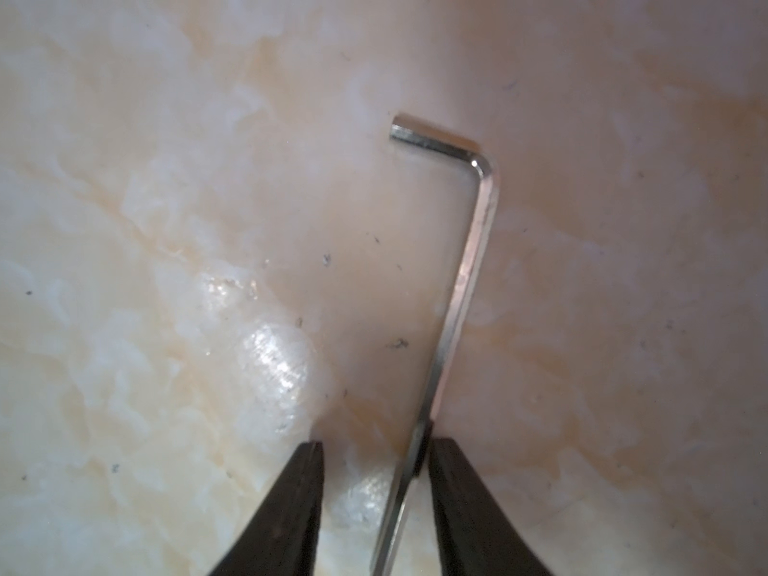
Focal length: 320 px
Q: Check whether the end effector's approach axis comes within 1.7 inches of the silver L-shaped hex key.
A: no
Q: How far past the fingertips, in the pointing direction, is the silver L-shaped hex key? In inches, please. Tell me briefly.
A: Looks like 1.2 inches.
